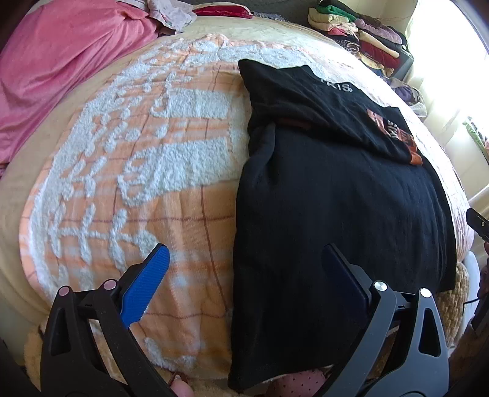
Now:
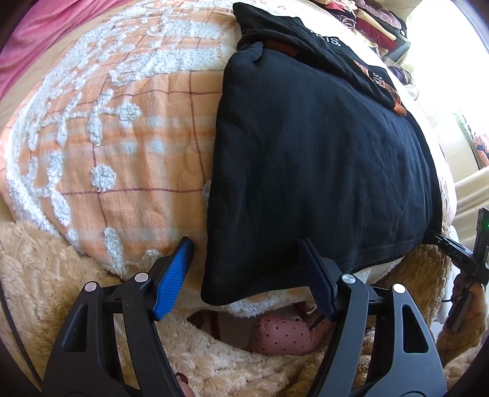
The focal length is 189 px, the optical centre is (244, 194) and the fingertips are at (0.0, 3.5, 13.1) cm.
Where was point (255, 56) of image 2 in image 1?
[268, 157]
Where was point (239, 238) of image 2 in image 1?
[256, 351]
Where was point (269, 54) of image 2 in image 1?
[282, 145]
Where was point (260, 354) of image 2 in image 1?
out of view
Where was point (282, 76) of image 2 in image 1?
[297, 187]
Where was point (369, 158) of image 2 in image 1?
[382, 251]
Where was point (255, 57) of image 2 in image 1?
[268, 157]
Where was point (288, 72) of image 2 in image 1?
[304, 175]
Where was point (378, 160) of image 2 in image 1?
[391, 247]
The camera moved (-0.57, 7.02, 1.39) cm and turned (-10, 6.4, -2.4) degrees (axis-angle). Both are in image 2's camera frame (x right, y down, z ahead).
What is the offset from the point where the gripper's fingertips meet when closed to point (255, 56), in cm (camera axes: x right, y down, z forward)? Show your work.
In image 1: (268, 157)
Lens distortion: too large to triangulate
Depth: about 14.0 cm
Right of the camera: about 1.0 cm
Down from the camera: about -12.8 cm
From the fingertips = (right, down, depth) - fingertips = (1.0, -12.8, 14.0) - (0.0, 3.5, 13.1) = (1.0, -16.3, 0.9) cm
Between the fingers? no
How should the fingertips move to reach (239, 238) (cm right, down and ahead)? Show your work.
In image 1: (256, 351)
Lens distortion: too large to triangulate
Depth: about 10.7 cm
Right of the camera = (x - centre x) * depth / focal length = (239 - 244) * 10.7 / 189 = -0.3 cm
Down from the camera = (y - centre y) * depth / focal length = (238 - 194) * 10.7 / 189 = 2.5 cm
From the fingertips = (right, down, depth) - fingertips = (-0.3, 2.5, 10.7) - (0.0, 3.5, 13.1) = (-0.3, -1.0, -2.4) cm
Between the fingers? maybe
